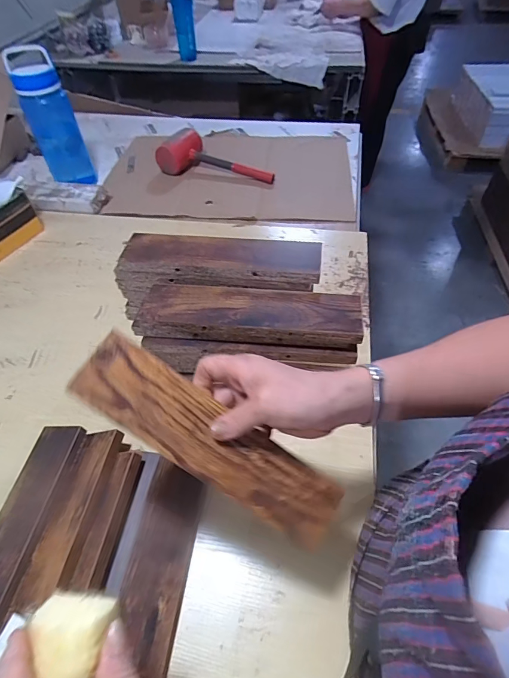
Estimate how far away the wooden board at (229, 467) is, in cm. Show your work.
Edges: (89, 358), (330, 524)
True span ≈ 24.5 cm
Span in pixels = √((330 - 89)² + (524 - 358)²) = 293 px
Focal length ≈ 370 px
Depth = focal length · true span / span in pixels = 370 · 24.5 / 293 = 30.9 cm
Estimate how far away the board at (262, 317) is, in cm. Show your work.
Edges: (139, 309), (362, 322)
True span ≈ 25.9 cm
Span in pixels = √((362 - 139)² + (322 - 309)²) = 223 px
Depth = focal length · true span / span in pixels = 370 · 25.9 / 223 = 43.0 cm
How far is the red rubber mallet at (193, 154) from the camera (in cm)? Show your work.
Edges: (156, 162), (274, 173)
True span ≈ 32.5 cm
Span in pixels = √((274 - 156)² + (173 - 162)²) = 119 px
Depth = focal length · true span / span in pixels = 370 · 32.5 / 119 = 101.1 cm
